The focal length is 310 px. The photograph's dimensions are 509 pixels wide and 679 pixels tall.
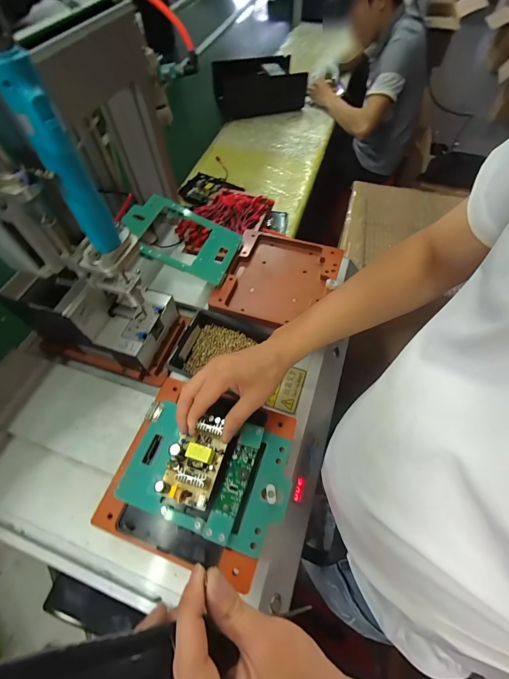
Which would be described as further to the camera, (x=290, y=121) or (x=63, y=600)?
(x=290, y=121)

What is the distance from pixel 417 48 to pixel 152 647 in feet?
5.678

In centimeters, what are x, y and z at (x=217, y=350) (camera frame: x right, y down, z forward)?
(-6.1, 1.8, 51.0)

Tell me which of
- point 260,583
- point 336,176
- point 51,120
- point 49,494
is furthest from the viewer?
point 336,176

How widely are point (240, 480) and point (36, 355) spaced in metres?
0.420

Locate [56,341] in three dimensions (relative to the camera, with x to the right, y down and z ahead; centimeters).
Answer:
(-34.3, 0.3, 53.0)

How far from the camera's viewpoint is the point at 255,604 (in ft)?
1.203

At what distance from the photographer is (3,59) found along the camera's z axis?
0.695 feet

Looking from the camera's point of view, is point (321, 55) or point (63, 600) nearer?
point (63, 600)

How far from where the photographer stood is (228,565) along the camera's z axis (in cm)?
33.5

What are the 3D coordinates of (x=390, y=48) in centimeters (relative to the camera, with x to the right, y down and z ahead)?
(46.2, -98.6, 103.7)

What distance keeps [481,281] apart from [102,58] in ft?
1.874

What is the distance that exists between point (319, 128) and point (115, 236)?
1177 millimetres

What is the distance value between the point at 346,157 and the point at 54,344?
136.5 cm

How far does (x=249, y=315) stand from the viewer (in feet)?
1.719

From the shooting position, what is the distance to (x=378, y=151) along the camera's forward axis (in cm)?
139.3

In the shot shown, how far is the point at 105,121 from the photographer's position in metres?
0.555

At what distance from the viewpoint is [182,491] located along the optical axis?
0.338 m

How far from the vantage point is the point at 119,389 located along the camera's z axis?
1.602 feet

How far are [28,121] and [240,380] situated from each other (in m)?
0.291

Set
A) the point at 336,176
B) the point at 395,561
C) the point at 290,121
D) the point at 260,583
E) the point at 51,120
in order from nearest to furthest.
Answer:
1. the point at 51,120
2. the point at 395,561
3. the point at 260,583
4. the point at 290,121
5. the point at 336,176

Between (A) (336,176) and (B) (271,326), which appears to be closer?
(B) (271,326)

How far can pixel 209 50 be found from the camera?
180.9cm
